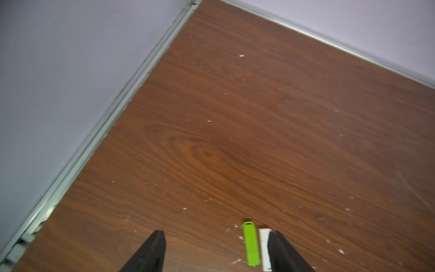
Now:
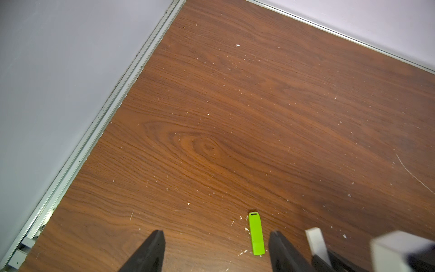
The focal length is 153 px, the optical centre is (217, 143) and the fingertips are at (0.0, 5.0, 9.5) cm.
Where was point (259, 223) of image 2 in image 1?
[254, 233]
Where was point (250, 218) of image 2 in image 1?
[245, 227]
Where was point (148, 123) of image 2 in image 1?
[150, 127]
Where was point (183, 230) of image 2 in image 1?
[178, 234]
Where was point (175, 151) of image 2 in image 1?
[174, 156]
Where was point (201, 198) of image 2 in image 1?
[197, 204]
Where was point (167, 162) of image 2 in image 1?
[166, 166]
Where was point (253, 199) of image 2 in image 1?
[249, 207]
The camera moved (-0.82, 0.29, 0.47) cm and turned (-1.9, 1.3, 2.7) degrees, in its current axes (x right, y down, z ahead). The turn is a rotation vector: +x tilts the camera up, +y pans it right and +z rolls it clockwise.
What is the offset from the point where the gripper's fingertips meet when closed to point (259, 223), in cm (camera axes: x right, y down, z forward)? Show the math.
In image 1: (254, 233)
Lens distortion: small
Without the rotation = (254, 233) rotated by (1.9, -1.3, -2.7) degrees = (254, 224)
Disparity in x = 254 − 259 = -5 px, too small to triangulate
Estimated depth ≈ 24.4 cm
Right of the camera ≈ 6.7 cm
Down from the camera ≈ 12.0 cm
From the fingertips = (right, down, depth) − fingertips = (6.7, 12.0, 24.4) − (0.0, 5.0, 9.5) = (6.7, 7.0, 14.9) cm
Would the fingertips close on that exact spot? no
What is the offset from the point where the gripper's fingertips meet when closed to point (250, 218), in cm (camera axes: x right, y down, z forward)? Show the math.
In image 1: (245, 227)
Lens distortion: small
Without the rotation = (245, 227) rotated by (1.9, -1.3, -2.7) degrees = (245, 219)
Disparity in x = 245 − 250 = -5 px, too small to triangulate
Estimated depth ≈ 24.6 cm
Right of the camera ≈ 5.3 cm
Down from the camera ≈ 11.4 cm
From the fingertips = (right, down, depth) − fingertips = (5.3, 11.4, 24.6) − (0.0, 5.0, 9.5) = (5.3, 6.4, 15.1) cm
Would the fingertips close on that exact spot? no
